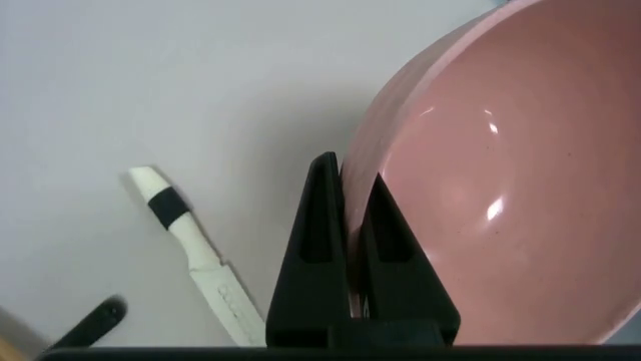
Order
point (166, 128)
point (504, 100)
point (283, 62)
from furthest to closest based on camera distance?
point (283, 62), point (166, 128), point (504, 100)

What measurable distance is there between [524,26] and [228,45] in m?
0.286

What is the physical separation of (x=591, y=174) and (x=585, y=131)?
2.1 centimetres

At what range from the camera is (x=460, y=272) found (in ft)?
0.546

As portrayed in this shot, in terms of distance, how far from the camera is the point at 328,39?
380 millimetres

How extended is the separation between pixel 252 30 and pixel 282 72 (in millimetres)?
59

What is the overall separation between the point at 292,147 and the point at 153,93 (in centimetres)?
13.5

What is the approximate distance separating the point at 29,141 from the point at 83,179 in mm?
50

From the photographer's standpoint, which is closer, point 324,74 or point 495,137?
point 495,137

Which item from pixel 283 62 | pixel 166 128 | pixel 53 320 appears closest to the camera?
pixel 53 320

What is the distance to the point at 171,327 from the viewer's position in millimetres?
245

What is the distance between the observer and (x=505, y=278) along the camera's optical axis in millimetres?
164

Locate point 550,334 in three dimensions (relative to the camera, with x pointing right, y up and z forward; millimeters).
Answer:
(106, -69, 149)

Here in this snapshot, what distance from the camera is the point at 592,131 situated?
0.483 feet

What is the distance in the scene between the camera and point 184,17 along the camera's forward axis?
0.330 m

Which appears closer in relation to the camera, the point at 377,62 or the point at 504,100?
the point at 504,100

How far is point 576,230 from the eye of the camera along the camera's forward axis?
0.159 meters

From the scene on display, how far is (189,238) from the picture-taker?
10.01 inches

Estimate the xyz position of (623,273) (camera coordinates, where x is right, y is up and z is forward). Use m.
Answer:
(0.137, -0.040, 0.146)

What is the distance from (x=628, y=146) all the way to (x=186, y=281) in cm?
28.1

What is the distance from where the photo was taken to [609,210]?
0.151 metres

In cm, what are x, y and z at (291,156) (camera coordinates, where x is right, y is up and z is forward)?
(-2.7, 2.7, 31.7)
